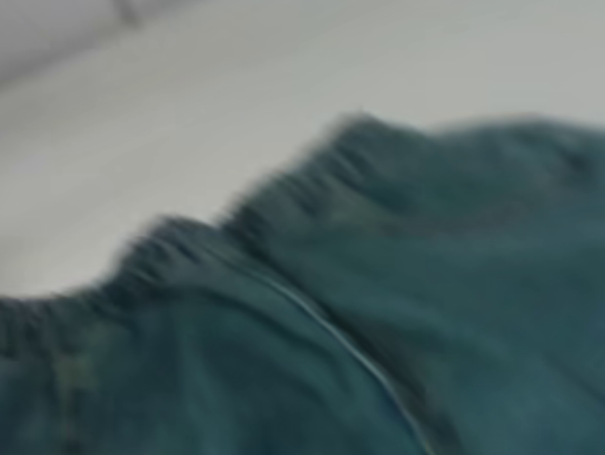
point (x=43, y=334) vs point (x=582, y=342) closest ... point (x=582, y=342)
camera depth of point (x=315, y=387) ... 17.8in
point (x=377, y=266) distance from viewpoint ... 19.3in
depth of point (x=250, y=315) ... 19.6in
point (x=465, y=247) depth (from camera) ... 19.2in
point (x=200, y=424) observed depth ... 18.3in
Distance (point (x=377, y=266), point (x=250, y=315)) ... 2.3in
